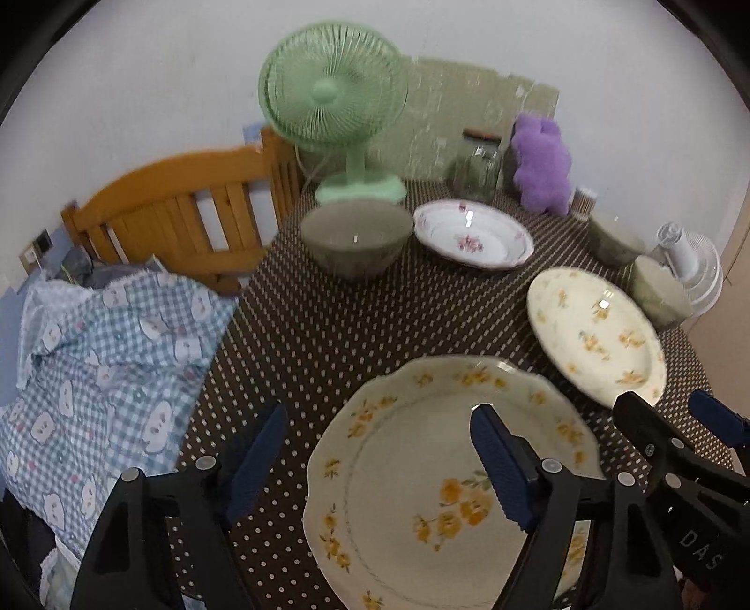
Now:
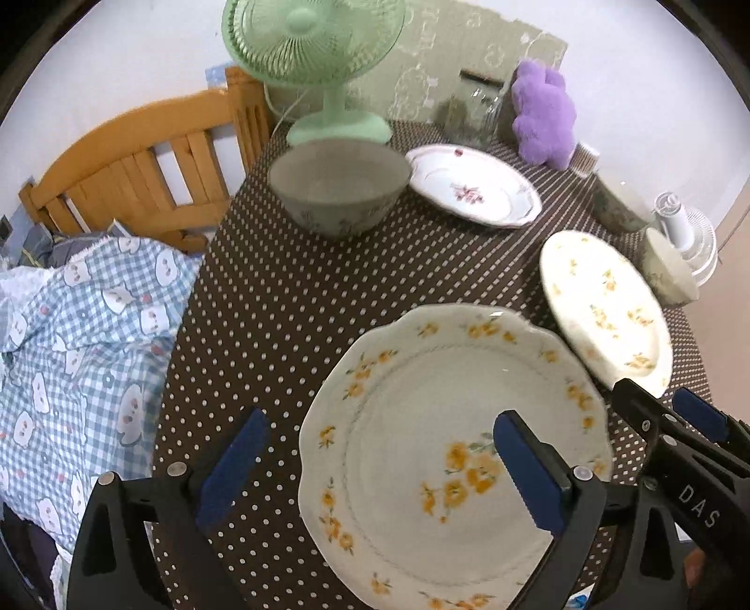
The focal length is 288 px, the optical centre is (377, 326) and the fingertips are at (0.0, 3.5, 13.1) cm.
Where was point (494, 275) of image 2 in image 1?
[486, 311]
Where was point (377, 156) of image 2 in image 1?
[389, 212]
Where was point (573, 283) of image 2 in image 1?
[561, 314]
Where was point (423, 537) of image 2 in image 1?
[416, 562]
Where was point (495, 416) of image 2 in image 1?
[472, 415]
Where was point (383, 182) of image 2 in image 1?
[393, 232]
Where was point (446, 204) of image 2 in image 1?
[448, 253]
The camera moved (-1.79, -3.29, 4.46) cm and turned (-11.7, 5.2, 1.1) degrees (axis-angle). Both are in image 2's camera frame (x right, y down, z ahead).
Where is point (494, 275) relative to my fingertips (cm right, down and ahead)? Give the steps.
In image 1: (486, 311)
Lens distortion: small
Without the rotation = (486, 311) rotated by (11.7, -5.2, -1.1) degrees = (459, 250)
Disparity in x = 459 − 494 = -35 px
Pixels from centre = 459 − 377 = 82 px
Depth = (focal length × move right − pixels from centre × move ahead) ÷ disparity = (288 × (-1.79) − 82 × 4.46) ÷ (-35) = (-515.52 − 365.72) ÷ (-35) = -881.24 ÷ (-35) = 25.2 cm
Right of the camera ≈ 11.0 cm
Down from the camera ≈ -4.8 cm
Offset = (right, down, depth) − fingertips = (11.0, -4.8, 25.2) − (0.0, 3.5, 13.1) = (11.0, -8.3, 12.1) cm
Between the fingers? no
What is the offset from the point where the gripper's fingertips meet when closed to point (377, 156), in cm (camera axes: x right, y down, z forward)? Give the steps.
In image 1: (389, 212)
Lens distortion: too large to triangulate
Estimated depth ≈ 24.8 cm
Right of the camera ≈ 0.0 cm
Down from the camera ≈ -16.7 cm
Offset = (right, down, depth) − fingertips = (0.0, -16.7, 24.8) − (0.0, 3.5, 13.1) = (0.0, -20.2, 11.7) cm
Between the fingers? no
